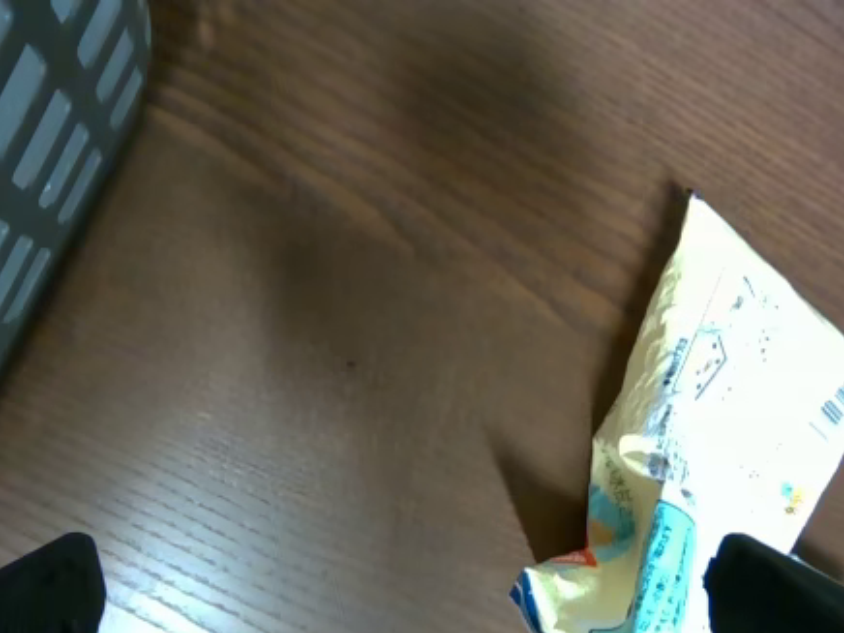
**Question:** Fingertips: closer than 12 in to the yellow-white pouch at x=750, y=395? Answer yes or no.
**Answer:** Yes.

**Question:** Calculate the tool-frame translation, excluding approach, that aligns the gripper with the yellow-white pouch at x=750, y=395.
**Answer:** 5.5 in to the right, then 2.1 in down.

